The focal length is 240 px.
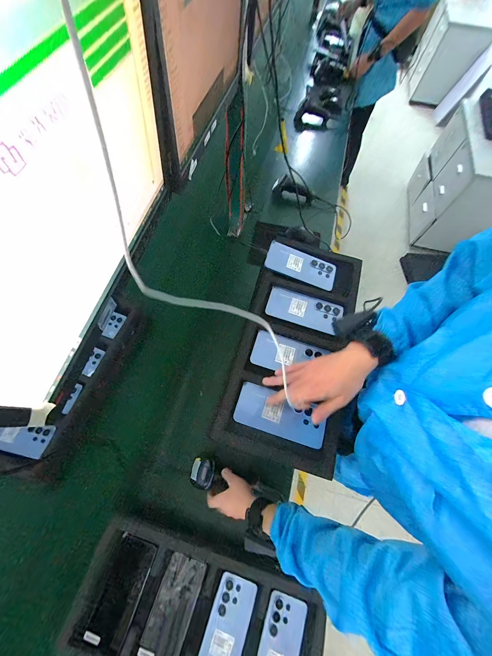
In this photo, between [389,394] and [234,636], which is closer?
[389,394]

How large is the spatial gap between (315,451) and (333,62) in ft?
5.83

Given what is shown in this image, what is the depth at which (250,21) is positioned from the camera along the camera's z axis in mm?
538

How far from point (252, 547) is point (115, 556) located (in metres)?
0.30

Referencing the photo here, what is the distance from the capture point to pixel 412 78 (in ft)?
4.22

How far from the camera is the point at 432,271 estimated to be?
4.689 ft

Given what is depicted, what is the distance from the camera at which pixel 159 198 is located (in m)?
0.37

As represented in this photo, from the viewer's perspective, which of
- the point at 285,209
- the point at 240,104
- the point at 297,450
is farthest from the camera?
the point at 285,209

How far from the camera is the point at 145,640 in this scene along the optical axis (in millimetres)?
465

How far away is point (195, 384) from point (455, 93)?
193.2cm

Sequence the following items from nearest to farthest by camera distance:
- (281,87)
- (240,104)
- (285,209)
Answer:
1. (240,104)
2. (285,209)
3. (281,87)

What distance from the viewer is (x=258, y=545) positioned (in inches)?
17.11

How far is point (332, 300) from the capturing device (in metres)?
0.55

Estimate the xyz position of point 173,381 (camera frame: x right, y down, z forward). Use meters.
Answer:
(-0.202, 0.149, 0.671)

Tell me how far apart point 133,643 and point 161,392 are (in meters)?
0.47

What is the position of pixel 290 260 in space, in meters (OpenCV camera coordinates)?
(0.107, -0.162, 0.577)

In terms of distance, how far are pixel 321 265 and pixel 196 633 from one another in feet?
2.66

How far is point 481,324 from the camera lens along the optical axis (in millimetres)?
265

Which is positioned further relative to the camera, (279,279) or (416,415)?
(279,279)

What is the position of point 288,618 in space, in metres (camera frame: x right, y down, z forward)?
(0.085, 0.586, 0.486)

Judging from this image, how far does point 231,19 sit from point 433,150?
1.32 metres

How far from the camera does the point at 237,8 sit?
49.4cm

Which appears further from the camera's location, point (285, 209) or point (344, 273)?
point (285, 209)
